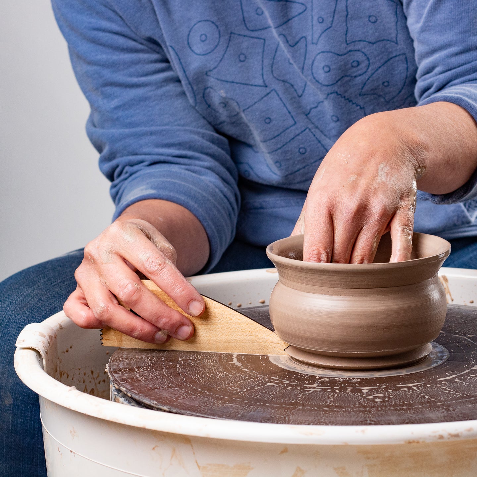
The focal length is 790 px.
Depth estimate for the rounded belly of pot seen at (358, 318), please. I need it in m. approximately 0.52 metres
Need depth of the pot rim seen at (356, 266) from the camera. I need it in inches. approximately 20 inches
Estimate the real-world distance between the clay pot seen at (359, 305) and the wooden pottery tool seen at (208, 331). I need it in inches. approximately 5 inches
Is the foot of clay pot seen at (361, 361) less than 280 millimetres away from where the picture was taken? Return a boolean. false
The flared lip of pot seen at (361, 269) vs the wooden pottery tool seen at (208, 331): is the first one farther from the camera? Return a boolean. false
